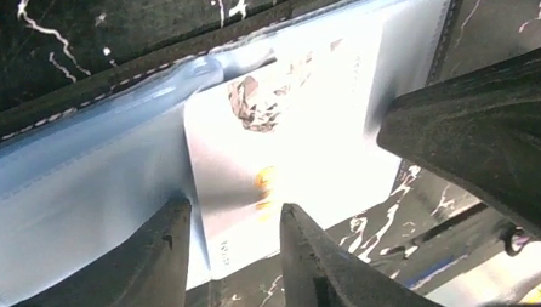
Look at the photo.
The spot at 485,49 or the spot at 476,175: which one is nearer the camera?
The spot at 476,175
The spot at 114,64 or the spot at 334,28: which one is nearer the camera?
The spot at 114,64
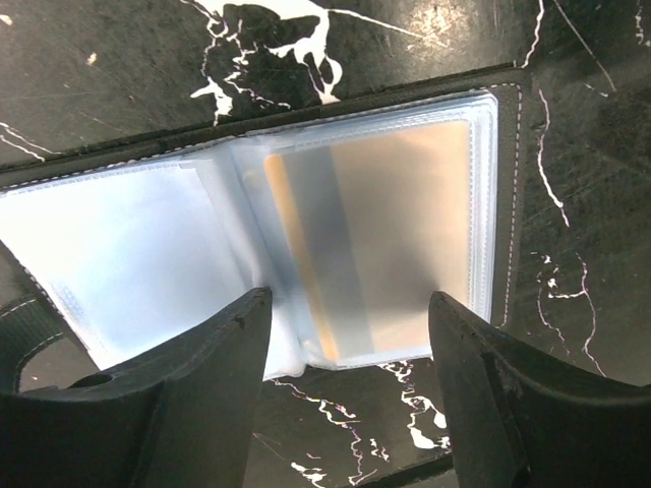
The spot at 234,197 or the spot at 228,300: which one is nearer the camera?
The spot at 234,197
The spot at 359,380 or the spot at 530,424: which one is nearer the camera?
The spot at 530,424
